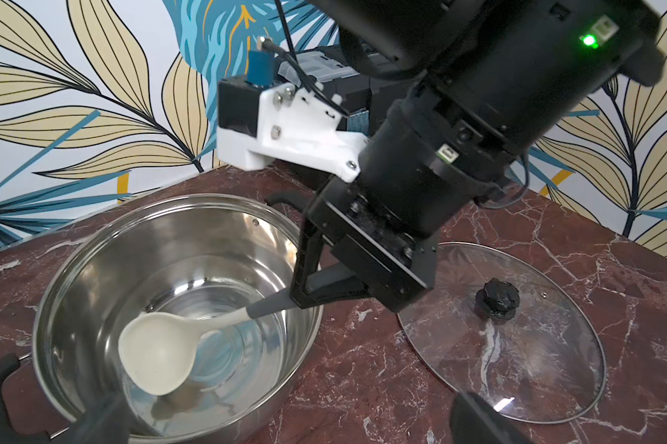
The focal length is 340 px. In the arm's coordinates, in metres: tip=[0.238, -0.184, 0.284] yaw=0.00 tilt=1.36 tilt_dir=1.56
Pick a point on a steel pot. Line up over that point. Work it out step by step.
Steel pot: pixel (197, 253)
Where the gripper would land: below the picture
Offset right in the picture ≈ -0.110 m
Offset up in the picture ≈ 0.271 m
Picture right, in the arm's axes = (cos(yaw), sin(yaw)) = (cos(0.00), sin(0.00)) = (1.000, 0.000)
Picture up, in the arm's axes = (-sin(yaw), cos(yaw)) = (0.000, 1.000)
Move = offset right × picture right + offset up × picture up = -0.110 × (1.000, 0.000) + 0.271 × (0.000, 1.000) = (-0.110, 0.271) m
New position = tip + move = (0.238, -0.184) + (-0.110, 0.271) = (0.128, 0.087) m
Distance to move = √((-0.110)² + 0.271²) = 0.292 m
Lined up before the move (within 0.02 m)? 0.292 ≥ 0.02, so no
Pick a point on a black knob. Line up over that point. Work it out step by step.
Black knob: pixel (497, 297)
Where the gripper would land: below the picture
Offset right in the picture ≈ 0.263 m
Offset up in the picture ≈ 0.217 m
Picture right, in the arm's axes = (cos(yaw), sin(yaw)) = (cos(0.00), sin(0.00)) = (1.000, 0.000)
Picture up, in the arm's axes = (-sin(yaw), cos(yaw)) = (0.000, 1.000)
Move = offset right × picture right + offset up × picture up = 0.263 × (1.000, 0.000) + 0.217 × (0.000, 1.000) = (0.263, 0.217) m
New position = tip + move = (0.238, -0.184) + (0.263, 0.217) = (0.501, 0.033) m
Distance to move = √(0.263² + 0.217²) = 0.341 m
Lined up before the move (within 0.02 m)? 0.341 ≥ 0.02, so no
